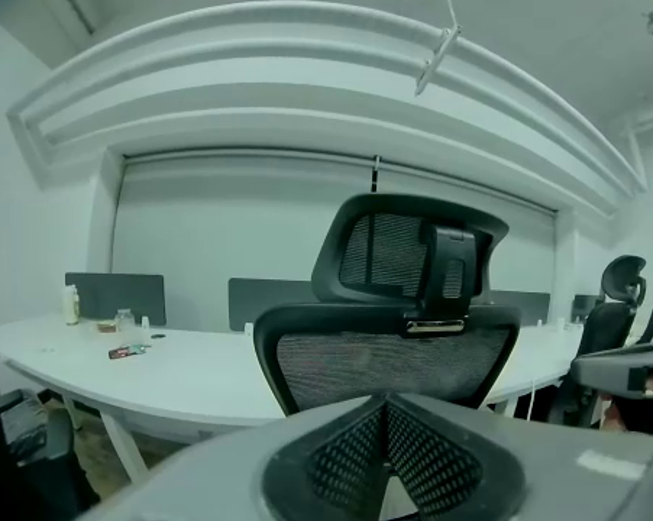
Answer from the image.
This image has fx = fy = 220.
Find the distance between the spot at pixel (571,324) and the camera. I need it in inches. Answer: Looks like 37.2 inches.
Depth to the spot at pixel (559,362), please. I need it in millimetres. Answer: That's 473 millimetres.
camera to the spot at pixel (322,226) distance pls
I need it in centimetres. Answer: 126.4 centimetres, roughly.
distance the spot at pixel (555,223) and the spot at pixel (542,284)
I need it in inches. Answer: Straight line: 22.8 inches.
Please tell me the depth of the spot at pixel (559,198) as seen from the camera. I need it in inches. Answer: The spot at pixel (559,198) sits about 43.8 inches away.
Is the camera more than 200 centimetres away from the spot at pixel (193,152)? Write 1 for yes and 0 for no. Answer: 0
